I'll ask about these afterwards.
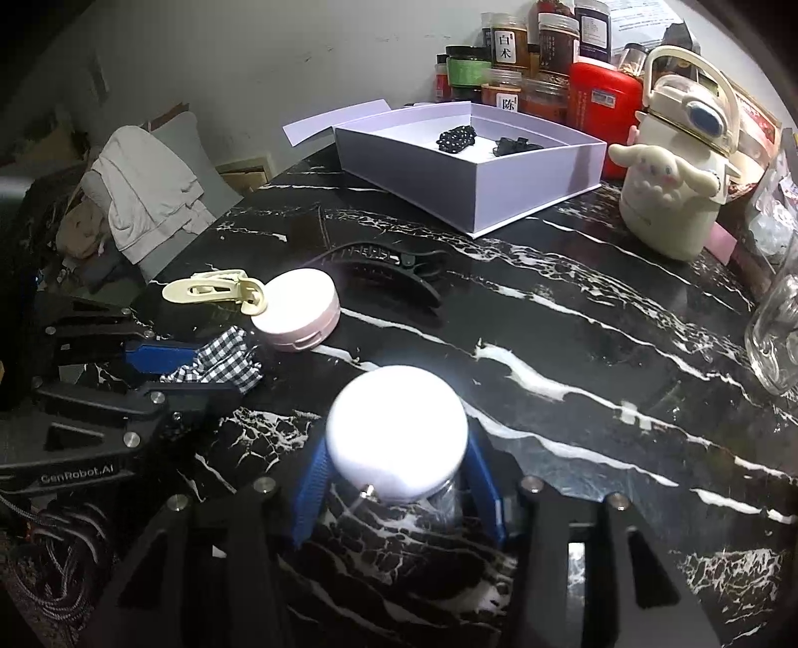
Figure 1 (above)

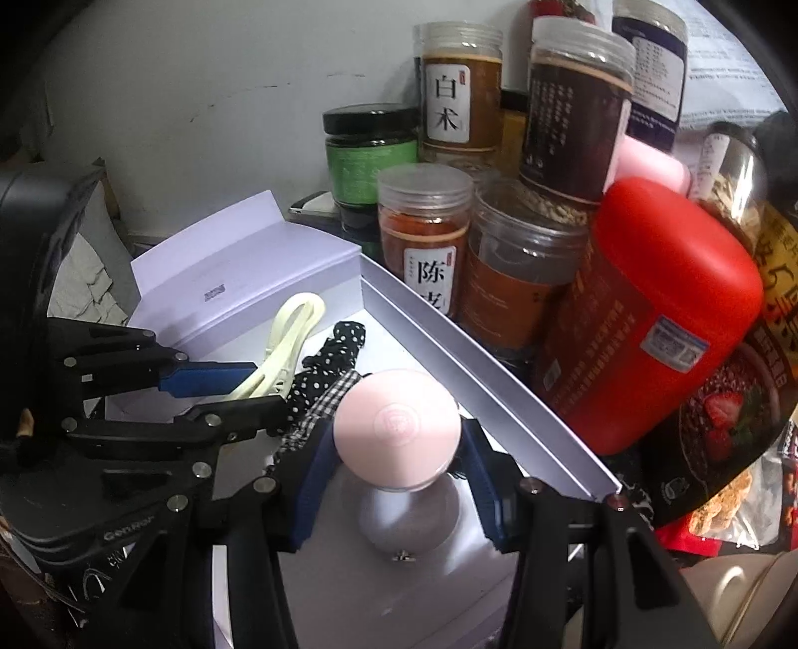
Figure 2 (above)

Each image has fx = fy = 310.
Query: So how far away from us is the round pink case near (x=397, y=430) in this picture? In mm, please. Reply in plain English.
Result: The round pink case near (x=397, y=430) is at a depth of 112 millimeters.
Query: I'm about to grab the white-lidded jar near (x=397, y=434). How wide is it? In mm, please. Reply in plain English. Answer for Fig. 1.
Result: From the image, the width of the white-lidded jar near (x=397, y=434) is estimated at 48 millimeters.
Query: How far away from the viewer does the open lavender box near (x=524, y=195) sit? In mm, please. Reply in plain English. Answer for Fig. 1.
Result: The open lavender box near (x=524, y=195) sits 210 millimeters from the camera.
